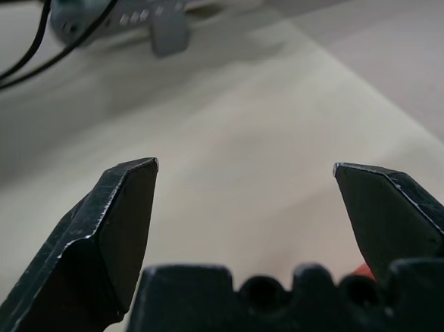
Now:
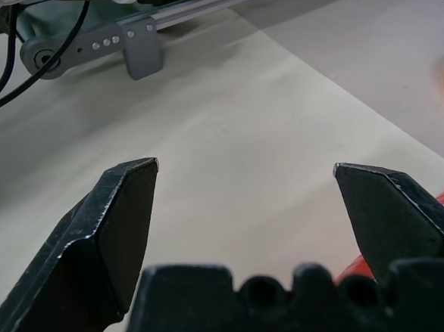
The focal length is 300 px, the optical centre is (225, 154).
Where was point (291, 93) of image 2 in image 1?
[315, 84]
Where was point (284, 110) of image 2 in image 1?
[307, 101]
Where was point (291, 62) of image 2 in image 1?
[316, 53]
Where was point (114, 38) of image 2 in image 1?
[142, 13]
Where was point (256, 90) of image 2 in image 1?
[280, 79]
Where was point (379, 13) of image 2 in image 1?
[409, 11]
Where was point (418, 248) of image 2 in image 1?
on the gripper
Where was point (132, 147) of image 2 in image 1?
[153, 125]
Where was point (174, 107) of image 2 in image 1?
[197, 89]
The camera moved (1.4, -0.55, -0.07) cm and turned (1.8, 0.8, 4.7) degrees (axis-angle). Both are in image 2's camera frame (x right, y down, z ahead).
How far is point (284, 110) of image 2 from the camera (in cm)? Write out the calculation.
In image 1: (307, 101)
Lens distortion: small
Without the rotation = (307, 101) rotated by (-1.8, -0.8, -4.7) degrees = (298, 105)
Parallax in x = 298 - 284 = 14 px
Pixels from centre = 298 - 225 = 73 px
Depth = (focal length * move right - pixels from centre * move ahead) / parallax = (300 * 1.4 - 73 * (-0.07)) / 14 = (420 - (-5.11)) / 14 = 425.11 / 14 = 30.4 cm
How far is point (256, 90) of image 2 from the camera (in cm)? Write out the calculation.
In image 1: (280, 79)
Lens distortion: small
Without the rotation = (280, 79) rotated by (-1.8, -0.8, -4.7) degrees = (269, 85)
Parallax in x = 269 - 256 = 13 px
Pixels from centre = 269 - 225 = 44 px
Depth = (focal length * move right - pixels from centre * move ahead) / parallax = (300 * 1.4 - 44 * (-0.07)) / 13 = (420 - (-3.08)) / 13 = 423.08 / 13 = 32.5 cm
